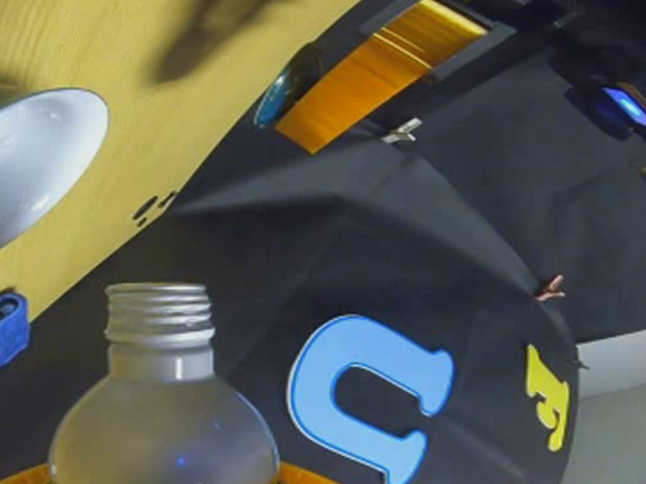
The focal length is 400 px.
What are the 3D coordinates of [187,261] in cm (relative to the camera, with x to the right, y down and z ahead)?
(-20.9, 3.3, 58.1)

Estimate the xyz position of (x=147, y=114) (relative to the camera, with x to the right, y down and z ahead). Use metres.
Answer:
(-0.134, -0.132, 0.297)

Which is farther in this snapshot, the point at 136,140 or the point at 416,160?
the point at 416,160

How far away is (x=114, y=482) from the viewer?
0.065 metres

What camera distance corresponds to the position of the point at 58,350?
1.282ft

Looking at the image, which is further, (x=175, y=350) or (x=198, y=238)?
(x=198, y=238)

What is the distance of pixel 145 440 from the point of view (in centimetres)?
7.4

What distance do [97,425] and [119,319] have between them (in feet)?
0.108

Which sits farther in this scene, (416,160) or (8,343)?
(416,160)

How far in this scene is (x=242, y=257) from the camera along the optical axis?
0.614 meters

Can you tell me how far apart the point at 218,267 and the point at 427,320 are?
0.373 metres

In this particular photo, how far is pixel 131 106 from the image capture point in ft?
0.846

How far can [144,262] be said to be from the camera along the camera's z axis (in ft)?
1.807

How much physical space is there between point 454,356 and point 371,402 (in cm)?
20.4

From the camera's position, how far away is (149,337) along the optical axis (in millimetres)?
89

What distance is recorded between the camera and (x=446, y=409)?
0.579 metres

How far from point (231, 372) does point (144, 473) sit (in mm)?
463

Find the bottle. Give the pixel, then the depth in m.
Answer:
(163, 480), 0.069 m
